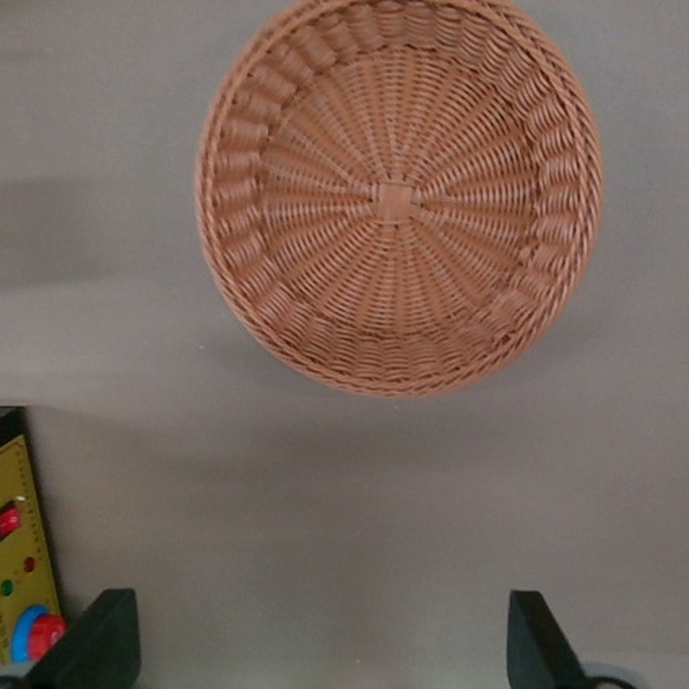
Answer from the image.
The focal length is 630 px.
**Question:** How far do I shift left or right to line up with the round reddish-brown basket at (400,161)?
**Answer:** 34mm right

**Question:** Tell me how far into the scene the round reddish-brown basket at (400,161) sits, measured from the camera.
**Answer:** Approx. 487mm

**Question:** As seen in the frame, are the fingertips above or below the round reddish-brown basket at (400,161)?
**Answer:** Below

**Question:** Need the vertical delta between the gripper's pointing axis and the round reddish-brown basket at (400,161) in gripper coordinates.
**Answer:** 179mm up

